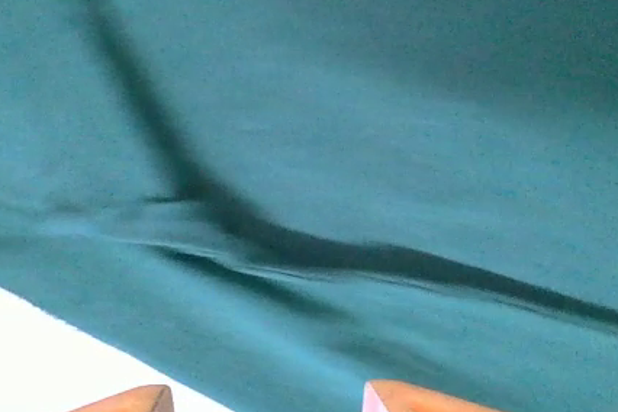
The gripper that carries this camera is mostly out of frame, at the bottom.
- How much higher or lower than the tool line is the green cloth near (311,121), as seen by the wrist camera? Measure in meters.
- 0.010 metres up
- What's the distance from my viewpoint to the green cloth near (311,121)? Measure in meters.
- approximately 0.201 metres
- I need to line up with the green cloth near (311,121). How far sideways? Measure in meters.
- 0.017 metres right
